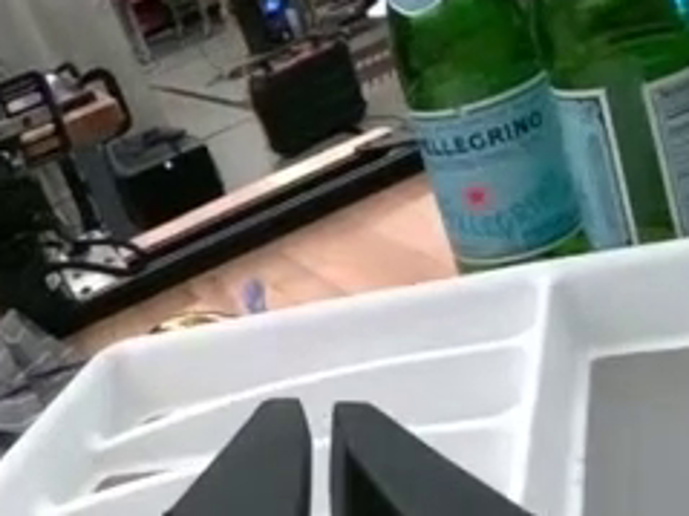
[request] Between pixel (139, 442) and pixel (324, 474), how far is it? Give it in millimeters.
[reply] 108 mm.
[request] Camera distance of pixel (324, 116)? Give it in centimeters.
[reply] 366.3 cm.
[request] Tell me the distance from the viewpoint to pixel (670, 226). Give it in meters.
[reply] 0.507 m.
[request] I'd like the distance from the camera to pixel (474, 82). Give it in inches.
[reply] 20.3 in.
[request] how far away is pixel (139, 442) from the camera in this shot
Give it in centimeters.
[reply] 51.0 cm.
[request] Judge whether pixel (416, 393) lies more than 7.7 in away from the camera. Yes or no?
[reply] Yes.
